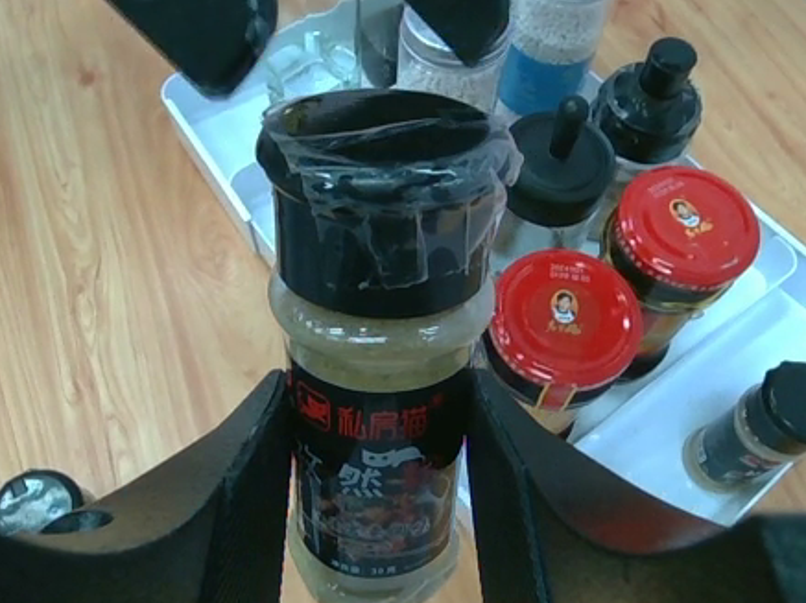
<question>What's the distance between the gripper's fingertips and the red-lidded jar seen at <563, 338>? Give it in inches. Roughly is fine. Just the number.</question>
<answer>7</answer>
<question>Going 7.7 inches along the direction the fingers point: short of the small black-capped spice jar seen at <792, 413> still?</question>
<answer>no</answer>
<question>Is the white divided plastic tray seen at <792, 310> less than 40 inches from the gripper's fingertips?</question>
<answer>yes</answer>
